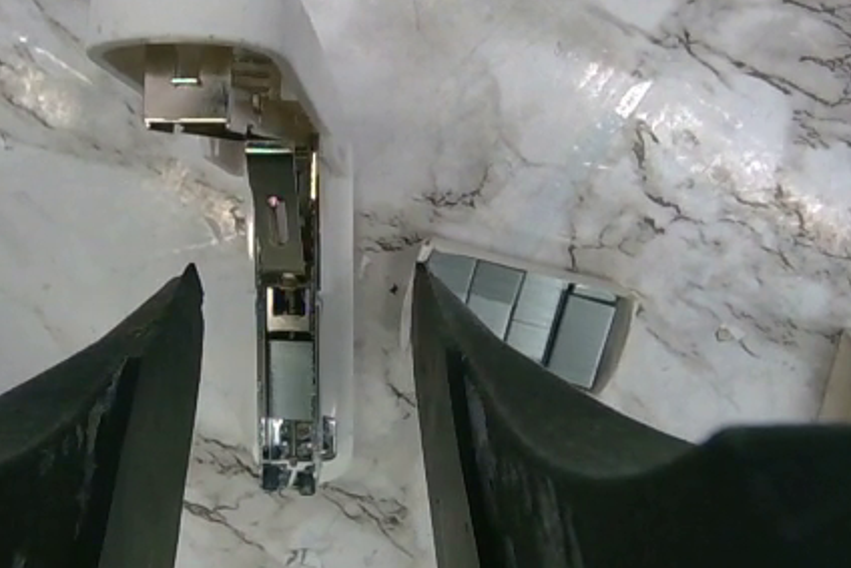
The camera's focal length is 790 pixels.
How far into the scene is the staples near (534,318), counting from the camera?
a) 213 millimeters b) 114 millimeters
a
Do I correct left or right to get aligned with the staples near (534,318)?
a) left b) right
b
